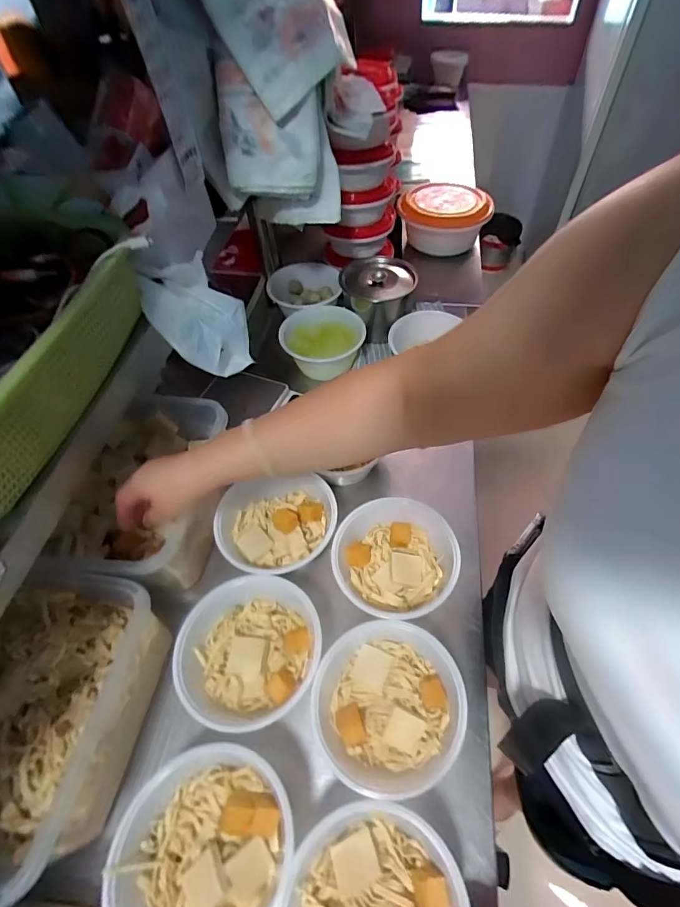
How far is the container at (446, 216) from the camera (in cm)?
111.0
